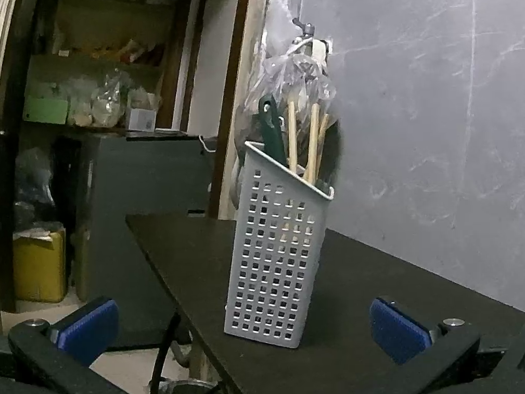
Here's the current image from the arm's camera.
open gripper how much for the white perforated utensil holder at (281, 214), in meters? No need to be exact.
0.07 meters
